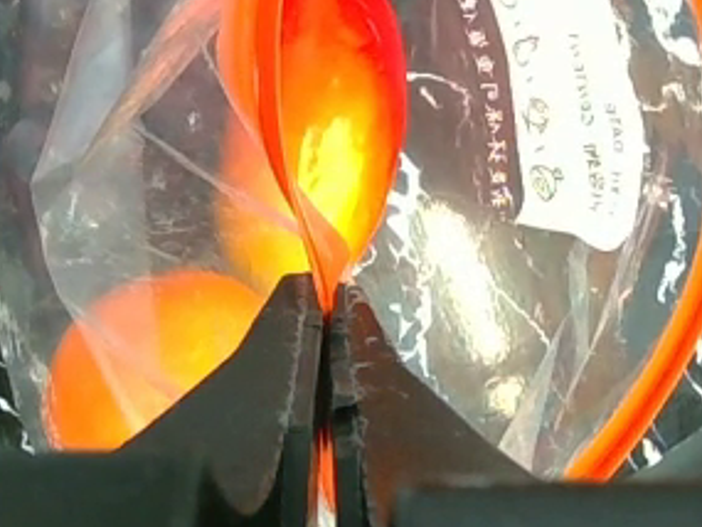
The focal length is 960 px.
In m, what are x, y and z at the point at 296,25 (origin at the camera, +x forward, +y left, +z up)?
(0.262, 0.015, 0.066)

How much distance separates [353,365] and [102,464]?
0.245 ft

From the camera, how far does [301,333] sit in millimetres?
122

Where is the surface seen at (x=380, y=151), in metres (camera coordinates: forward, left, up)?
(0.273, -0.008, 0.032)

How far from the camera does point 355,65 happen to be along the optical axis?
0.868 ft

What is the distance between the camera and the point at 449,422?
0.310 ft

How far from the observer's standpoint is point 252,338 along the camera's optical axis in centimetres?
12.1

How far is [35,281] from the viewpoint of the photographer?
32.9 centimetres

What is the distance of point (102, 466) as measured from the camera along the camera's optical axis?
0.036m

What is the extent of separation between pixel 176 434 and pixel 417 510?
58 millimetres

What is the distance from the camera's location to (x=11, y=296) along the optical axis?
12.90 inches

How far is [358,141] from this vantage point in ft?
0.885

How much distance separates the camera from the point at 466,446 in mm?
88

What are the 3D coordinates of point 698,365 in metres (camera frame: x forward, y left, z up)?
(0.470, -0.167, -0.049)
